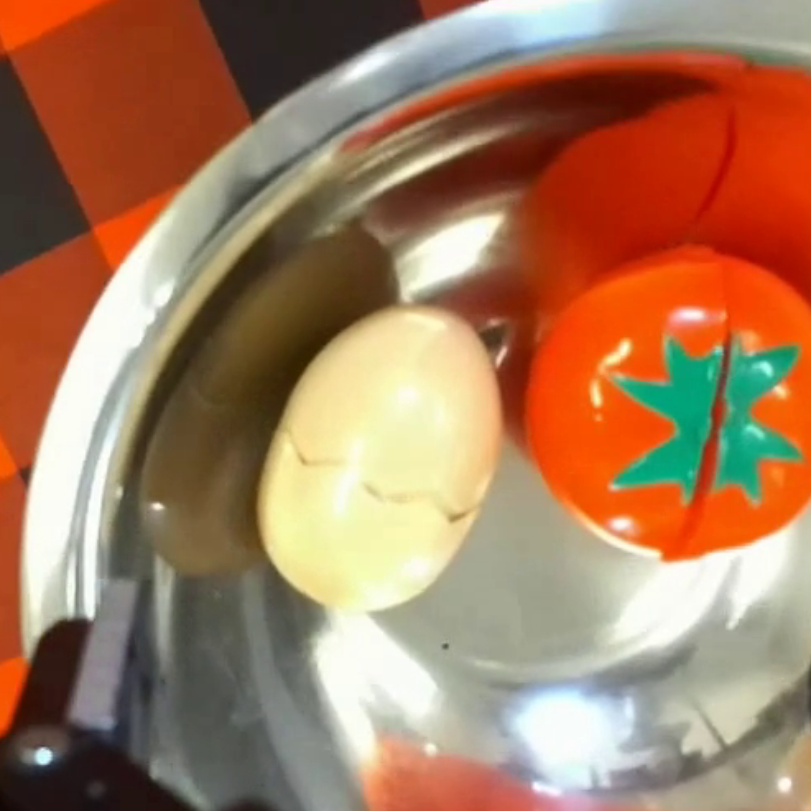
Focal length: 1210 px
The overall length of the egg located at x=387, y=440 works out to 6 centimetres.
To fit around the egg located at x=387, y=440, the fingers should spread 4 centimetres.
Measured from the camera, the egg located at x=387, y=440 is 23 centimetres away.
